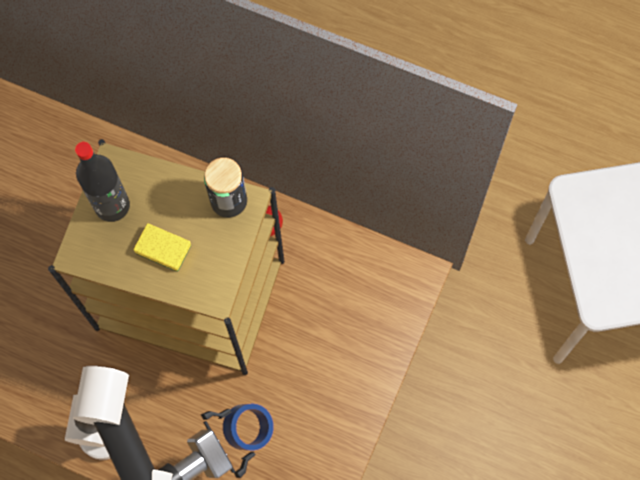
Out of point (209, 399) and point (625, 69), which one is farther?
point (625, 69)

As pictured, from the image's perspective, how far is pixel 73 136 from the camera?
307.5 centimetres

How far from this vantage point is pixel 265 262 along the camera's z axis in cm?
277.2

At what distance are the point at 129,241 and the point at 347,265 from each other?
0.685 metres

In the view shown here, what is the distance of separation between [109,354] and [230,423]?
0.538 metres

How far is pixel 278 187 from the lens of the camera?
3602mm

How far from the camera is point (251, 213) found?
2.471 m

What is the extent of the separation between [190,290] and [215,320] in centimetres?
16.6

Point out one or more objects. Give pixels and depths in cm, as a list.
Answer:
- bottle (101,184): 228.6 cm
- jar (225,187): 232.7 cm

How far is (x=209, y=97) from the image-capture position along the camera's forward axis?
3.169m

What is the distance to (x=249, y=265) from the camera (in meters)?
2.603

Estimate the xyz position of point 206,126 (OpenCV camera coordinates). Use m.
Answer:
(-0.326, -0.326, 3.382)

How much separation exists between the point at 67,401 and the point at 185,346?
0.313 meters

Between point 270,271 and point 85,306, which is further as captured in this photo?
point 270,271

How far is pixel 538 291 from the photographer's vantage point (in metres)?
3.578

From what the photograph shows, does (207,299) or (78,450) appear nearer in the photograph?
(207,299)

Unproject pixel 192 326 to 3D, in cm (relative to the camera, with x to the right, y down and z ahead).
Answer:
(-27.7, 18.8, 256.0)

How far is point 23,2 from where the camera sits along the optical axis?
3.113 metres
